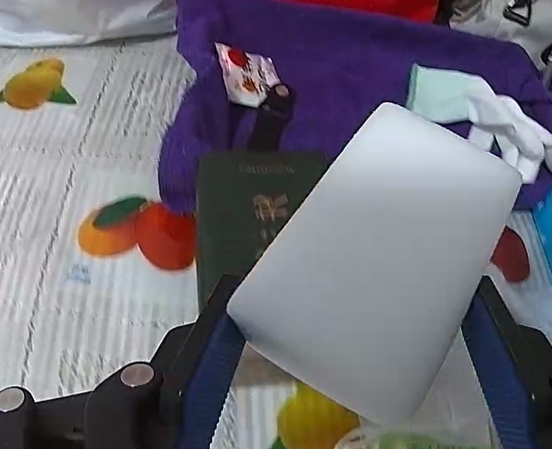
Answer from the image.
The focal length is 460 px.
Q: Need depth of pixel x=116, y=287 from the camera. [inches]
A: 10.8 inches or so.
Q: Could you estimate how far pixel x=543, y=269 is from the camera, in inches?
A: Close to 12.4 inches.
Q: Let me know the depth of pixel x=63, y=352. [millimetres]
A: Around 247 millimetres.
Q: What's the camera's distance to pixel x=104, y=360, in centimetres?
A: Its depth is about 24.9 centimetres.
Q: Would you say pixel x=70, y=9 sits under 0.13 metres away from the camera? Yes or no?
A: No.
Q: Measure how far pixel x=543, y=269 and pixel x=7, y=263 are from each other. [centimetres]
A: 39.2 centimetres
